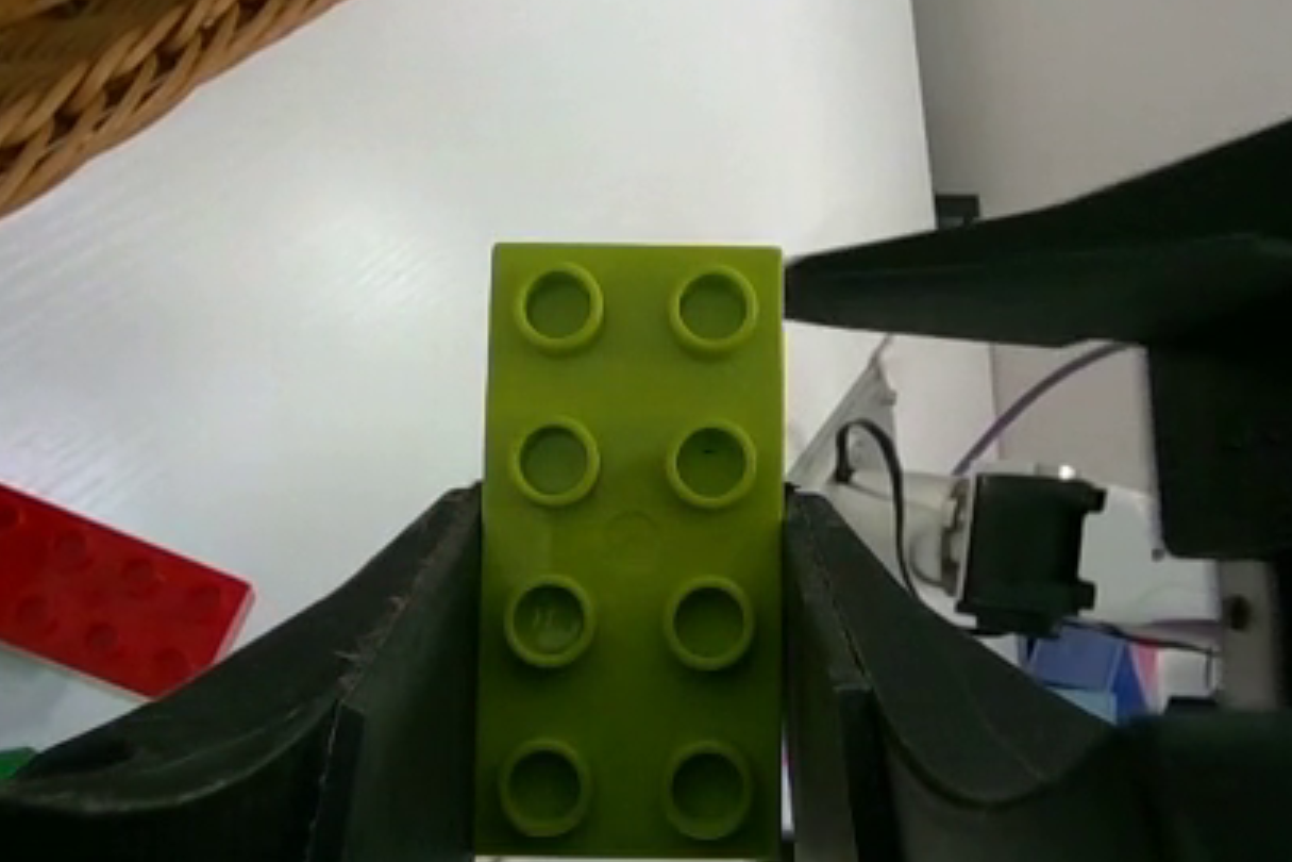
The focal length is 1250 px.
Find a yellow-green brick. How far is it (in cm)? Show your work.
Location: (633, 550)
Edge pixels: (624, 858), (639, 248)
Apparent size = sqrt((639 - 624)^2 + (858 - 248)^2) = 610 px
Real size ≈ 6.4 cm
Depth = focal length * real size / apparent size = 1250 * 6.4 / 610 = 13.1 cm
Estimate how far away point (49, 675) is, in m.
0.311
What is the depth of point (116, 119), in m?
0.249
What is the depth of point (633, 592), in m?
0.131
